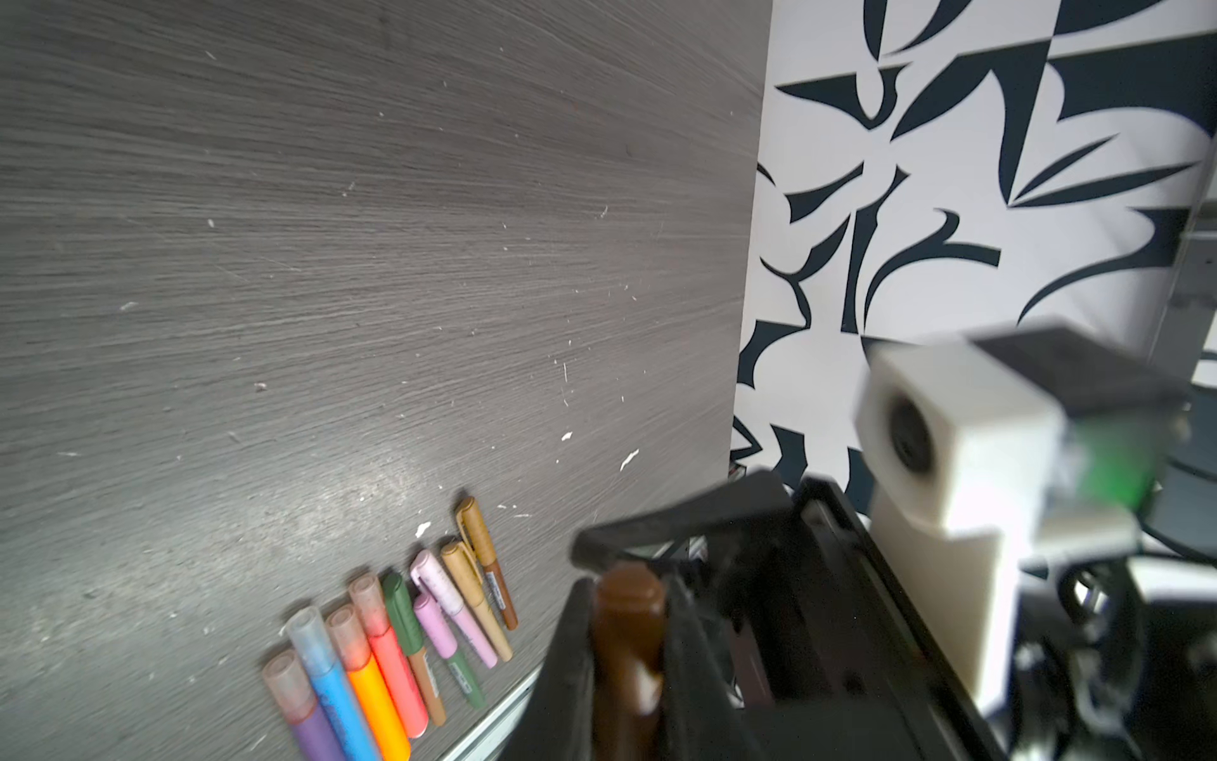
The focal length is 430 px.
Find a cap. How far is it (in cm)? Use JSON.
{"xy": [285, 677], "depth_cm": 22.6}
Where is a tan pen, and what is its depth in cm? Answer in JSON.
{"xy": [471, 524], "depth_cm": 30.8}
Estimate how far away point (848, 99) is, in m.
0.583
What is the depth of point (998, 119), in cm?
49.3
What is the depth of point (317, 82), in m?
0.205
